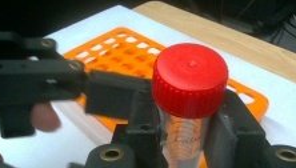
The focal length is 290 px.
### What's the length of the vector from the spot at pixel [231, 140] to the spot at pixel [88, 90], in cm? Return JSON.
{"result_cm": 8.2}

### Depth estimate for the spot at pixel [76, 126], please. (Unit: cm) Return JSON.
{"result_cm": 34.8}

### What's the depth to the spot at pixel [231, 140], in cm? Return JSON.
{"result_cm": 7.1}

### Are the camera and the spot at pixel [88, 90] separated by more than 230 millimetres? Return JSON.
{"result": false}

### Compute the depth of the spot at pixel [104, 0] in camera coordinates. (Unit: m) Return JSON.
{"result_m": 1.402}

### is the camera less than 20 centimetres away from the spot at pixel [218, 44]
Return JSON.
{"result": false}

